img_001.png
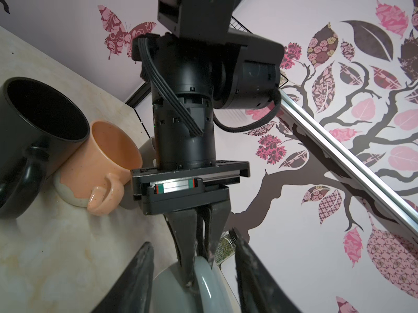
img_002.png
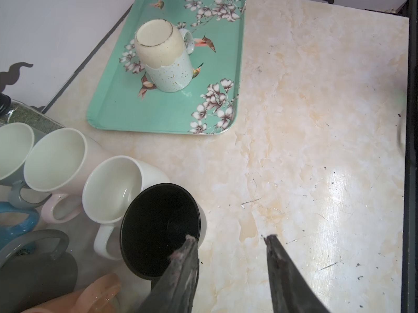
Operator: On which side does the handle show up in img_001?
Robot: Left
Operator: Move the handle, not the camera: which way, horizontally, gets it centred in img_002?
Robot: Right
